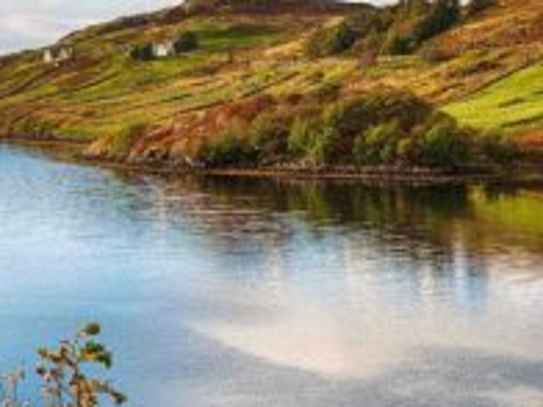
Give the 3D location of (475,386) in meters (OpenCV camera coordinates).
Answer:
(7.85, 7.15, 49.94)

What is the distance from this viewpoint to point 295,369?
51.9 meters

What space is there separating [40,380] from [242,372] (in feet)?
27.3

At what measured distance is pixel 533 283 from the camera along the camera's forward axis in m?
74.5

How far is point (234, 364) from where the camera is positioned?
52744 mm

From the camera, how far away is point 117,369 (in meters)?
51.1

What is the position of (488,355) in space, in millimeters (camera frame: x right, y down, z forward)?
(9287, 6600, 55402)

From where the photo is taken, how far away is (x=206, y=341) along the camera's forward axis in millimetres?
56914

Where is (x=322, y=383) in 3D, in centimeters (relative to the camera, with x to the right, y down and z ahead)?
(197, 708, 4964)

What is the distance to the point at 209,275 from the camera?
250ft

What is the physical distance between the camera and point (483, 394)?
48.5m

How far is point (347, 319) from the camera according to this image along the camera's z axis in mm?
62893

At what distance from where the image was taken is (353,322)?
62.1 metres
